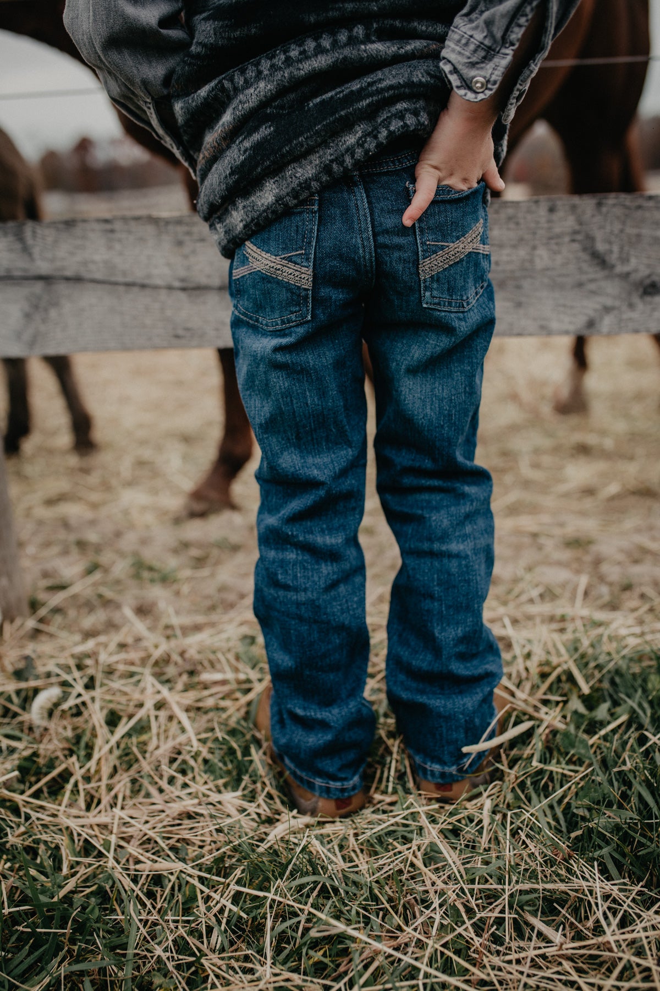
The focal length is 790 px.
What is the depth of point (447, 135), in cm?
60.6
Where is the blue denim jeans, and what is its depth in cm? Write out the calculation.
Location: (418, 466)
Opposite edges: (358, 783), (368, 163)
Size in the image = sqrt((368 - 358)^2 + (783 - 163)^2) = 620 px
True size ≈ 55.1 cm
Depth = focal length * true size / size in the image = 790 * 55.1 / 620 = 70.2 cm
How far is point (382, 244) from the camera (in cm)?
63.7
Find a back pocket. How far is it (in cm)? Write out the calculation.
Location: (277, 270)
Opposite edges: (257, 325), (310, 196)
Size in the image = sqrt((310 - 257)^2 + (325 - 196)^2) = 139 px
True size ≈ 11.3 cm
Depth = focal length * true size / size in the image = 790 * 11.3 / 139 = 64.2 cm
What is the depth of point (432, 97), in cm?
61.3
